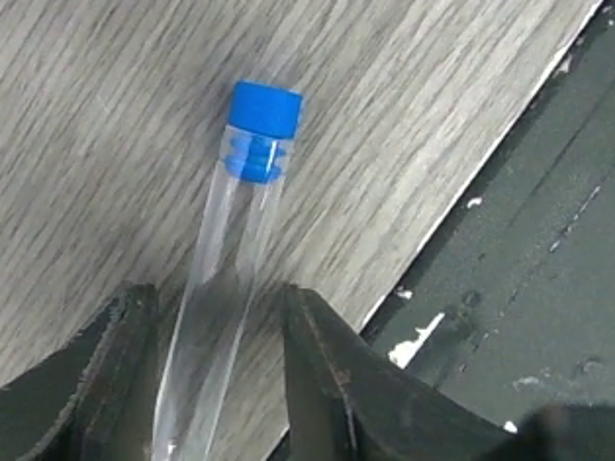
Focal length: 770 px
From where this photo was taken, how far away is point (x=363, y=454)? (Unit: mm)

75 mm

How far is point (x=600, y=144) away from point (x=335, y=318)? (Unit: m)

0.067 m

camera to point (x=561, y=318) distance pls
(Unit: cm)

16.1 cm

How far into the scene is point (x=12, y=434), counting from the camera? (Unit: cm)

7.6 cm

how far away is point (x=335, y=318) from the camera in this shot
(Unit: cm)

12.6 cm

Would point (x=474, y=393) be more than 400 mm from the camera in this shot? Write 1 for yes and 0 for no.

0

